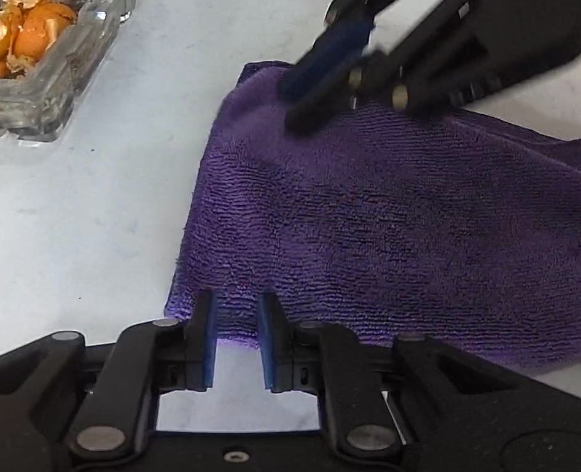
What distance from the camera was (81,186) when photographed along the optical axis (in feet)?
0.64

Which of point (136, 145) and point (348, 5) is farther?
point (136, 145)

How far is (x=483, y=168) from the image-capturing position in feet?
0.68

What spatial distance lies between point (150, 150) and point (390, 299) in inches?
5.10

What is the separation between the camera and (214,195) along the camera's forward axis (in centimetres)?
19.1

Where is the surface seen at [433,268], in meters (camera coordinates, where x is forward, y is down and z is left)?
(0.186, 0.014, -0.060)

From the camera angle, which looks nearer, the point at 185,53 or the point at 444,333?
the point at 444,333

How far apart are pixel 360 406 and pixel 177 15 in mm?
275

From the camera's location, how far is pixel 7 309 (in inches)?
6.31

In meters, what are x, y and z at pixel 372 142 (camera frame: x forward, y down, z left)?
(0.212, -0.044, -0.040)

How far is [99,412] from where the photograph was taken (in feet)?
0.21

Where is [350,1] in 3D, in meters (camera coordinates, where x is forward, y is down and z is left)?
(0.177, -0.100, -0.028)

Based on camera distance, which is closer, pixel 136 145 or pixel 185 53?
pixel 136 145

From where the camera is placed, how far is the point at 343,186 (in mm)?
200

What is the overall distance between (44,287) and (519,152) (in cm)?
23.0

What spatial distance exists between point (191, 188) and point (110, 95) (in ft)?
0.26

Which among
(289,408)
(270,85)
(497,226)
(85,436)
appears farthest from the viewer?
(270,85)

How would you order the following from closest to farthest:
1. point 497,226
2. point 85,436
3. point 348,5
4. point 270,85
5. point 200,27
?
1. point 85,436
2. point 348,5
3. point 497,226
4. point 270,85
5. point 200,27

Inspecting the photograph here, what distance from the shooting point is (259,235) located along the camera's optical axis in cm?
18.5

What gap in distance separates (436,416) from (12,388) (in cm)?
7.6

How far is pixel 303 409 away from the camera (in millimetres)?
158

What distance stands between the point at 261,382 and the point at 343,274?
0.05m

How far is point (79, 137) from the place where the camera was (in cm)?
20.9
